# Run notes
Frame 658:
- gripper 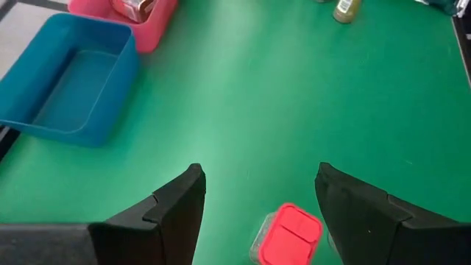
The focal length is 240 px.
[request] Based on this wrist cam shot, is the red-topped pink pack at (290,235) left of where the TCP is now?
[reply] Nope.
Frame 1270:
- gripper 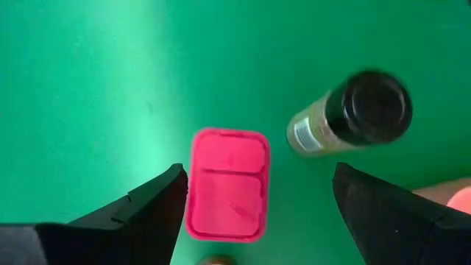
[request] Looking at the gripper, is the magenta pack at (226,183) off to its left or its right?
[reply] Left.
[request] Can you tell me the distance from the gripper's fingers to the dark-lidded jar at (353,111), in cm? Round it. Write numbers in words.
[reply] Seven centimetres.
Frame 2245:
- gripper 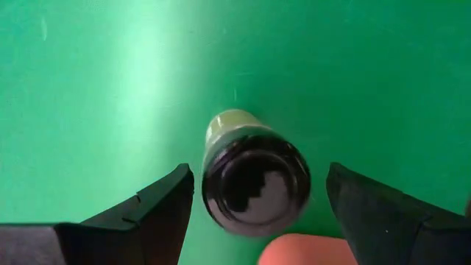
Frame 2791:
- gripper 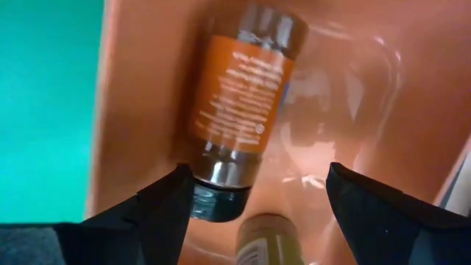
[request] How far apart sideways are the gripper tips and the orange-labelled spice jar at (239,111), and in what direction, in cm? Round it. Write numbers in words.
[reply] Left one centimetre.
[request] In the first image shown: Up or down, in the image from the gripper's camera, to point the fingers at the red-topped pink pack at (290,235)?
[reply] Down.
